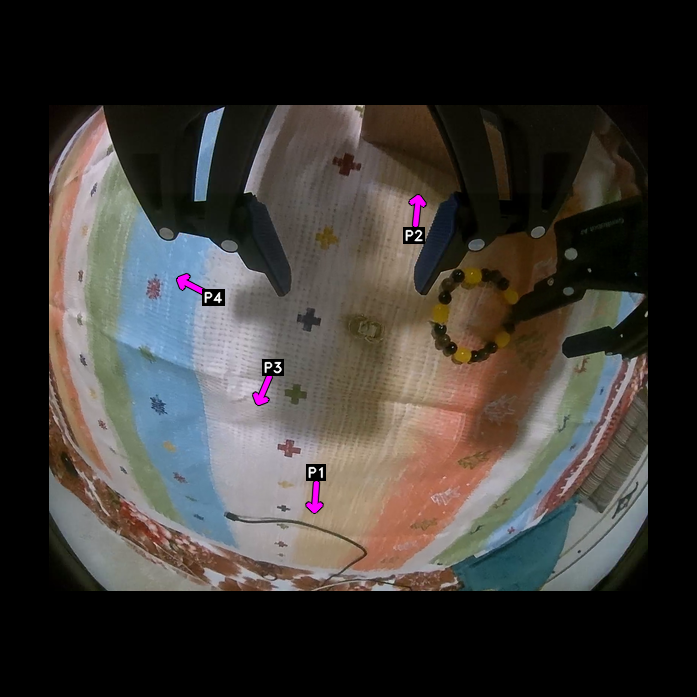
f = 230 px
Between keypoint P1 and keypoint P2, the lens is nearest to keypoint P2.
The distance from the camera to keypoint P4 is 13.7 centimeters.
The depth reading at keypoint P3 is 16.7 centimeters.
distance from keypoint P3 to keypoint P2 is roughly 19.3 centimeters
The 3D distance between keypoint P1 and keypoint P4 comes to 27.1 centimeters.
